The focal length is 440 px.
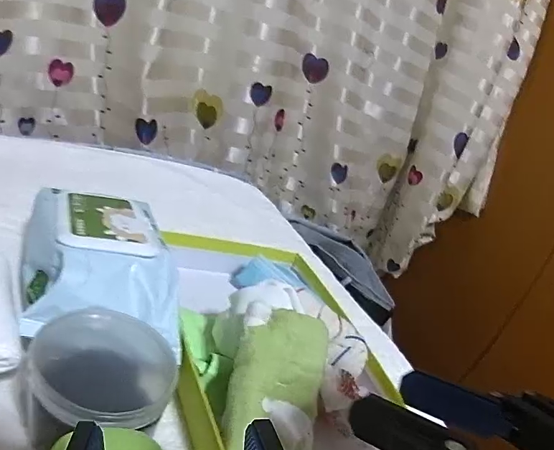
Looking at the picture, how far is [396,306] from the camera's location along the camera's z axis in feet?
3.933

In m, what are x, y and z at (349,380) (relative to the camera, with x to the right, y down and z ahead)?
(0.051, 0.099, 0.279)

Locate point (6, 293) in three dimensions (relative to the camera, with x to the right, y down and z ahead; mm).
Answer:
(-151, 34, 213)

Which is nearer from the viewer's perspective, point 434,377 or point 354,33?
point 434,377

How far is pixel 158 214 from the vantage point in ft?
1.524

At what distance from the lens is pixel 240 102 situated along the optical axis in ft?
2.682

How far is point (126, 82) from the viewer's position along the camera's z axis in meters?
0.707

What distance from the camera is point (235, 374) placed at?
0.228 m

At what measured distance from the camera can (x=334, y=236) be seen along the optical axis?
0.899 meters

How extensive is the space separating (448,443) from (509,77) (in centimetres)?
105.9

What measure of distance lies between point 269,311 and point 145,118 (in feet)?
1.864

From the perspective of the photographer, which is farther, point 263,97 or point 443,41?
point 443,41

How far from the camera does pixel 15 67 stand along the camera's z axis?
1.939 ft

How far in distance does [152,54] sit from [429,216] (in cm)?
72.6

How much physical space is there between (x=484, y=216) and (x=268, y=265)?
849 millimetres

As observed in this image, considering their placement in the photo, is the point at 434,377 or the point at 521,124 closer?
the point at 434,377

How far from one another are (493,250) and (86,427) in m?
1.077

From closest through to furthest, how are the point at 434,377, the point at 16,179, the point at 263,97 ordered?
the point at 434,377
the point at 16,179
the point at 263,97

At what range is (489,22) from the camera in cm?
88.1

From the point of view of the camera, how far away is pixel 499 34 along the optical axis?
88.6cm

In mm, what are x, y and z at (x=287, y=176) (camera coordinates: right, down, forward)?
(26, -109, 1008)

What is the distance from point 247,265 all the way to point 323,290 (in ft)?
0.233

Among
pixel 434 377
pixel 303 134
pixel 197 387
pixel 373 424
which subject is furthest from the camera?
pixel 303 134
